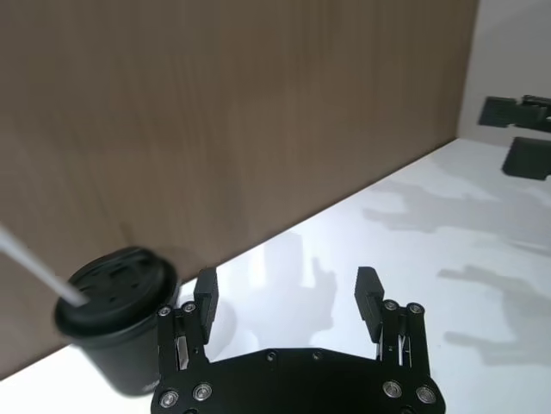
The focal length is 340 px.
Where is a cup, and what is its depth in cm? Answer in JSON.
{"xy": [121, 331], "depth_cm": 22.1}
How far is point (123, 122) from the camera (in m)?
0.296
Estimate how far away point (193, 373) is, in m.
0.128
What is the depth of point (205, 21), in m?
0.311
